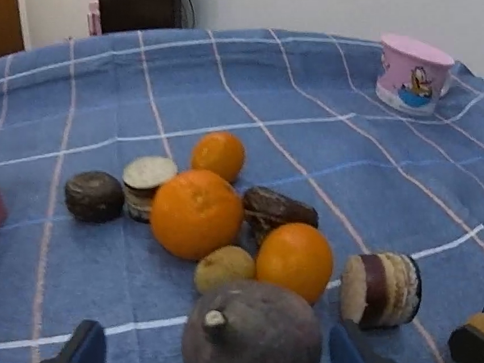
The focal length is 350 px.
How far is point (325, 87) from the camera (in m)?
0.401
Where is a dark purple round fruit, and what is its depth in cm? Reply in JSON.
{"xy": [250, 336], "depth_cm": 10.0}
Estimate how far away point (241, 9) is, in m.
1.263
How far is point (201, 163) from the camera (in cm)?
21.5
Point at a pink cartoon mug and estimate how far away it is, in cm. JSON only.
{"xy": [417, 69], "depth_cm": 32.4}
